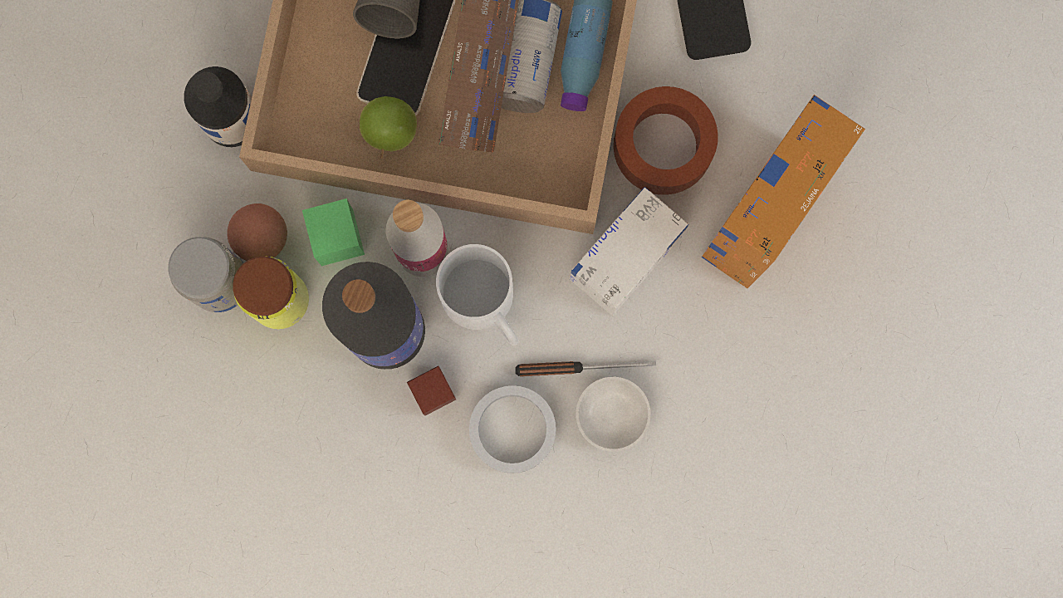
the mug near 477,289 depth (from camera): 1.8 metres
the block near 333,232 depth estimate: 1.8 metres
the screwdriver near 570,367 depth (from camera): 1.8 metres
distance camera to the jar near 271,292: 1.7 metres
